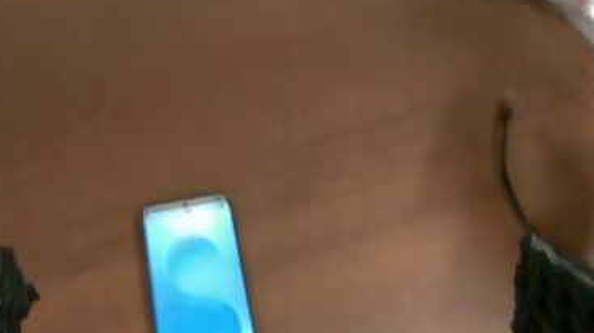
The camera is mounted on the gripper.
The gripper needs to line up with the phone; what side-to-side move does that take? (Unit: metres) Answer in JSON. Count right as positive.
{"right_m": -0.059}
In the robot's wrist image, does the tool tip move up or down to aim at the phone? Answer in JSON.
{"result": "down"}
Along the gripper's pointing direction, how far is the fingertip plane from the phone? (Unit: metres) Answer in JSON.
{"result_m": 0.235}
